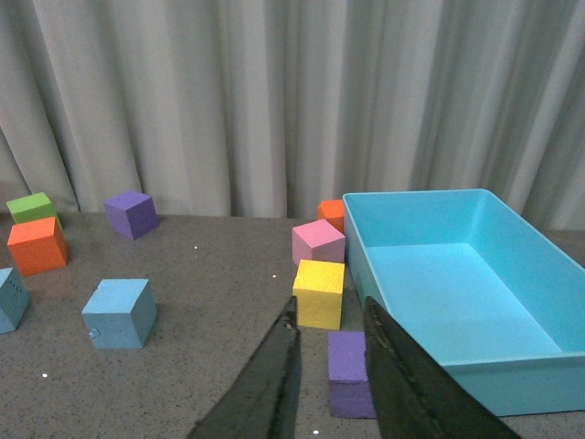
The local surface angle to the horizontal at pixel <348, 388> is 89°.
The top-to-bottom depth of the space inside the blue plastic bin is 9.5 cm.
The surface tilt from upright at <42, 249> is 0°.
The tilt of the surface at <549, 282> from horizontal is 86°.
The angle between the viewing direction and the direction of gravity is 60°.
